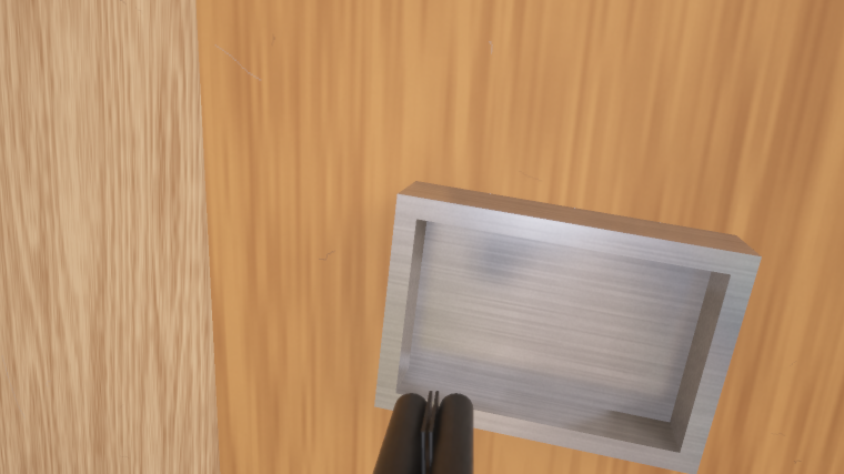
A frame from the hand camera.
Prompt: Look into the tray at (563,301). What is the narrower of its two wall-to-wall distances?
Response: approx. 6.0 cm

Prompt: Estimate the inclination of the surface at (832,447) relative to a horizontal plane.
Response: approx. 0 deg

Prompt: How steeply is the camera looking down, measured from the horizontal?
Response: approx. 70 deg

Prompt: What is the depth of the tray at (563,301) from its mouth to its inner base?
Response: approx. 1.7 cm

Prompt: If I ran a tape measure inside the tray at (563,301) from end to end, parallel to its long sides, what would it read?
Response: approx. 9.2 cm

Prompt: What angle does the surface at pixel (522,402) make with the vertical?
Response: approx. 0 deg

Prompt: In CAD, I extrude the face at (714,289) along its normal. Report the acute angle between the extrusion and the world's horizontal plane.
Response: approx. 0 deg

